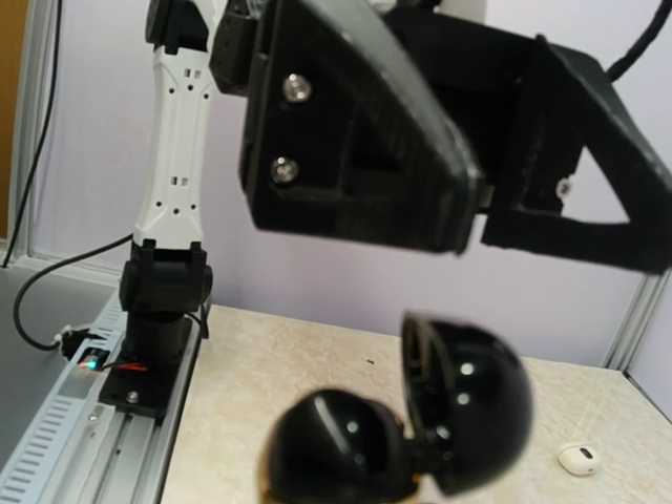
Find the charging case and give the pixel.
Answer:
[467,399]

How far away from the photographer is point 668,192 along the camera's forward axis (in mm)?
104

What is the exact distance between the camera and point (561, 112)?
13.9 centimetres

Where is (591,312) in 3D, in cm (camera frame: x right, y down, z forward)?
(46.2, 10.6, 88.9)

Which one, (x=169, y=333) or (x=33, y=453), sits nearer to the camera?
(x=33, y=453)

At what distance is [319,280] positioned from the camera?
0.82 metres

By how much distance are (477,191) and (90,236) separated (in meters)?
0.78

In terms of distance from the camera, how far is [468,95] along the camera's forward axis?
0.515 ft

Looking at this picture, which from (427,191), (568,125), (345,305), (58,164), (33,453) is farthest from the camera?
(345,305)

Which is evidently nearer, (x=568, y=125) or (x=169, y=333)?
(x=568, y=125)

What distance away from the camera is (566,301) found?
2.869 feet

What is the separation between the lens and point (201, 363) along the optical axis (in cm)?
61.0

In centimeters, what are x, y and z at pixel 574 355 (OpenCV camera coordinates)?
(44.6, 18.8, 91.9)

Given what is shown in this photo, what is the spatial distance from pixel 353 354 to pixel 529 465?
27.0 centimetres

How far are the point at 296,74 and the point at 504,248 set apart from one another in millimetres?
85

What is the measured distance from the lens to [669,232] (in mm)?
103

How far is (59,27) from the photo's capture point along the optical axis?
0.65 metres

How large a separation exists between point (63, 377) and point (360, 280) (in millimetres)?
455
